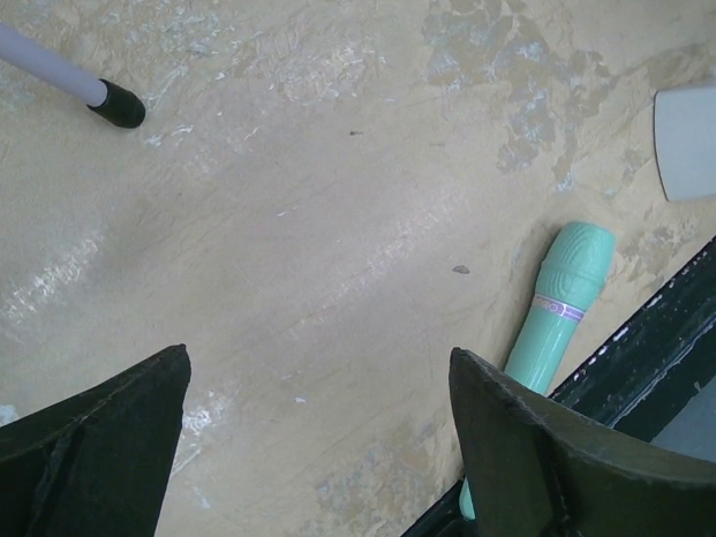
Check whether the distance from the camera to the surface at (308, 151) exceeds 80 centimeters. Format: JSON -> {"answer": false}
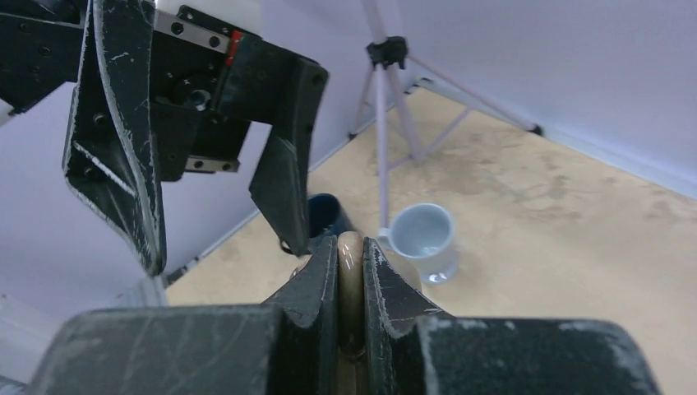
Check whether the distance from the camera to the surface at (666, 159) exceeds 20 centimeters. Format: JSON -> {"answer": true}
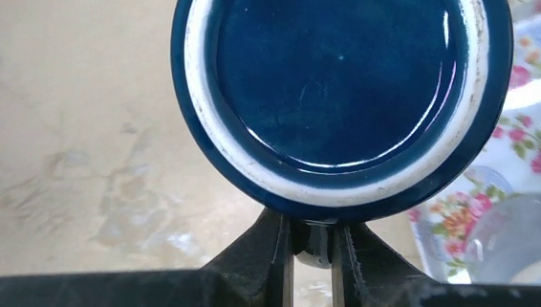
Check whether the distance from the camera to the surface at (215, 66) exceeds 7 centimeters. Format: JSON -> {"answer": true}
